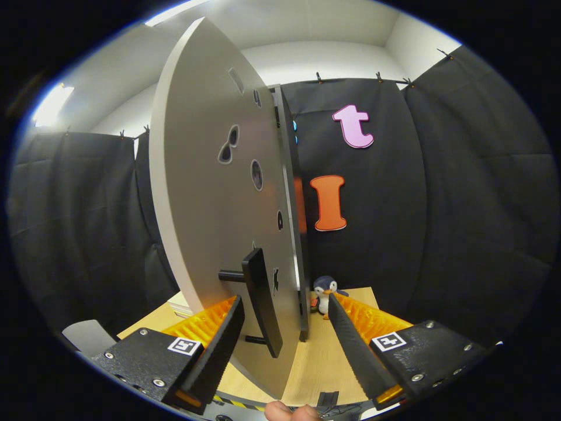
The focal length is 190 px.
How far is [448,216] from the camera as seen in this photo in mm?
616

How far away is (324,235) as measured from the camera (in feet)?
2.798

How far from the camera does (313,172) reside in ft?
2.723

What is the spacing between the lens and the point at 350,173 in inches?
30.82

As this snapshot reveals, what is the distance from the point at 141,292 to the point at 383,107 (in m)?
1.853

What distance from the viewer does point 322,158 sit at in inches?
31.86

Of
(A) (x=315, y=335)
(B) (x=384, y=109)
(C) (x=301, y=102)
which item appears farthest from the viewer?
(C) (x=301, y=102)

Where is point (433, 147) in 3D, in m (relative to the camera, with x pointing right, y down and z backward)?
(0.685, -0.340, -0.607)

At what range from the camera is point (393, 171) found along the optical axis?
2.354ft

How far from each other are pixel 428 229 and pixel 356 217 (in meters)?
0.367

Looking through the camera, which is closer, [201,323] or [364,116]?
[201,323]

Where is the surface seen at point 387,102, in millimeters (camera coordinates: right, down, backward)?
(502, -598, -661)

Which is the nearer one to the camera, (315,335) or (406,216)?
(315,335)

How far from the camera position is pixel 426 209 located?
678 mm

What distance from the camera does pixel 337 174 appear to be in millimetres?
801

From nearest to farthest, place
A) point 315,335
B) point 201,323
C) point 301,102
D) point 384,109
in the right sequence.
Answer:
point 201,323, point 315,335, point 384,109, point 301,102

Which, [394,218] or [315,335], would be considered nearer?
[315,335]

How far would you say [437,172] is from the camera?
622mm

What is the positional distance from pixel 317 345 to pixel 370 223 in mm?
617

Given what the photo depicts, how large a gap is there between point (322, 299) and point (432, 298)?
0.666 m

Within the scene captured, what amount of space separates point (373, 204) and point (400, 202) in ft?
0.422

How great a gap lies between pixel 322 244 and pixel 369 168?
446 mm

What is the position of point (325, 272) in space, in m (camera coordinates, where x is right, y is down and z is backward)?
(0.219, 0.349, -0.875)
